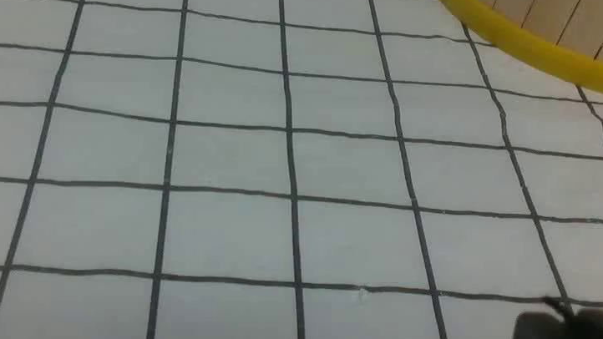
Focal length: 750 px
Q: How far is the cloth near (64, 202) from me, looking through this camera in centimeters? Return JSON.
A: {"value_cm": 27.0}
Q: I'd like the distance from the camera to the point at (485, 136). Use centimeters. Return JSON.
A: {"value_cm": 33.8}
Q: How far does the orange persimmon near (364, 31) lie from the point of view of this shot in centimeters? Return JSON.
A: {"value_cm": null}
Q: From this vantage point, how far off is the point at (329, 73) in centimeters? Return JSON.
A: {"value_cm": 35.1}
